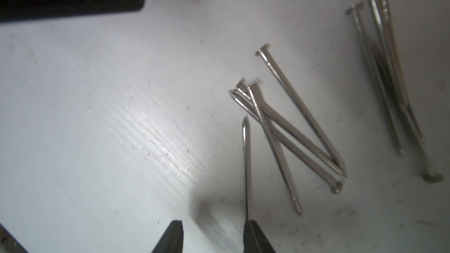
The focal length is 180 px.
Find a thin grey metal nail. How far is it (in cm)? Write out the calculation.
Pixel: (262, 52)
Edges: (260, 47), (336, 164)
Apparent span = √((336 − 260)² + (164 − 47)²) = 140 px
Actual span ≈ 7.0 cm
Depth = focal length × actual span / apparent span = 180 × 7.0 / 140 = 9.0 cm
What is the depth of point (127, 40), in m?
0.097
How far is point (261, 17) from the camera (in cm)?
9.0
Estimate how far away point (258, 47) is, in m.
0.092
